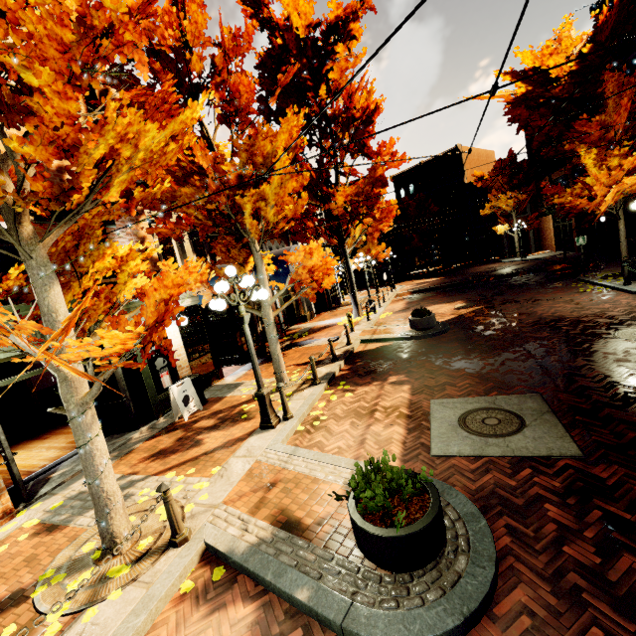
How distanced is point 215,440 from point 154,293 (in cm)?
467

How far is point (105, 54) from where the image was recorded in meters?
3.76

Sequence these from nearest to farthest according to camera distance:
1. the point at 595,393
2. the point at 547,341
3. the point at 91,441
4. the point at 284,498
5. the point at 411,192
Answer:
the point at 91,441 < the point at 284,498 < the point at 595,393 < the point at 547,341 < the point at 411,192

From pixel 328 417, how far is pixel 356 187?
12.2m

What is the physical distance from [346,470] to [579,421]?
12.9 feet

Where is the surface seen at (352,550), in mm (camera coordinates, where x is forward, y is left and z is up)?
(3697, -399, -2698)

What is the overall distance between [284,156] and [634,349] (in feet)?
30.7

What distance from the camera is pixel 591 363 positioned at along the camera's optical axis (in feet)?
23.4

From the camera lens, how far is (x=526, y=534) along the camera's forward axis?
3.54 metres

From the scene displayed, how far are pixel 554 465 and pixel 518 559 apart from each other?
1724 mm

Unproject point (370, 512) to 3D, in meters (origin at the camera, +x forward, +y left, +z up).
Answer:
(3.54, -0.58, -2.16)

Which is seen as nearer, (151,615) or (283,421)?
(151,615)

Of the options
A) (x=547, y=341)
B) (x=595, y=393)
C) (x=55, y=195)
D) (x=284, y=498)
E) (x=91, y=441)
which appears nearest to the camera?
(x=55, y=195)

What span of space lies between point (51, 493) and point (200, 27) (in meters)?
11.0

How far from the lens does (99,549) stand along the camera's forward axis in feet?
15.0

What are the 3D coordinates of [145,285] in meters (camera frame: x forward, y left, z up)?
(3.77, 2.04, 0.38)

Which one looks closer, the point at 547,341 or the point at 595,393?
the point at 595,393

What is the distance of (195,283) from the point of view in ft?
18.0

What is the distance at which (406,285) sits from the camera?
3166 cm

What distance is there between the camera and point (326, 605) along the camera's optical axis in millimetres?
3105

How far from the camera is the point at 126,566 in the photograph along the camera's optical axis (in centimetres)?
413

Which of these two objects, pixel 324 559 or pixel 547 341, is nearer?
pixel 324 559

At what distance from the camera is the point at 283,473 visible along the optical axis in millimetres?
5426
